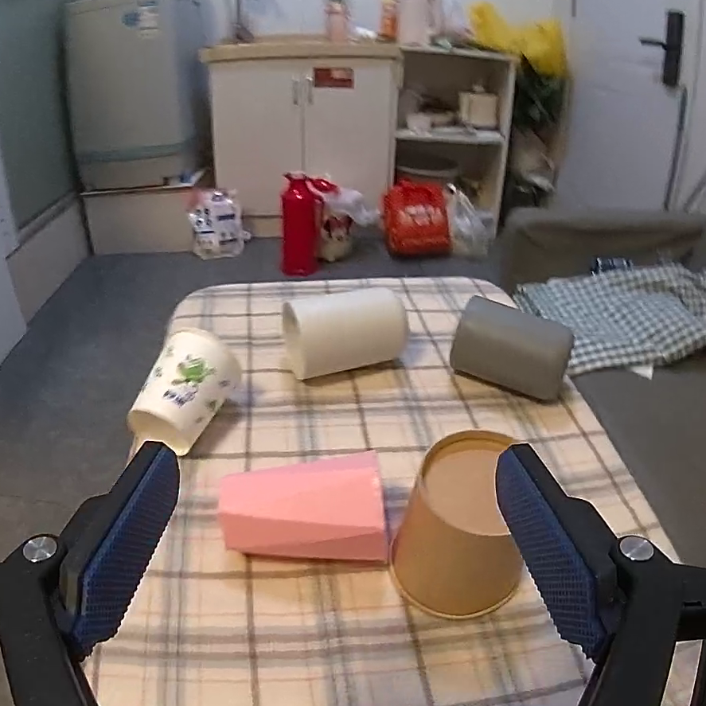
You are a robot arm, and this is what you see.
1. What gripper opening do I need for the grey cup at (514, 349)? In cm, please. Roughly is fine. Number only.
7
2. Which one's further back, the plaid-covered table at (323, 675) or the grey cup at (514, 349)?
grey cup
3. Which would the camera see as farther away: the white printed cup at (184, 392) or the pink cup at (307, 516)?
white printed cup
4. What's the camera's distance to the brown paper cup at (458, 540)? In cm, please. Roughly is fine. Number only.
22
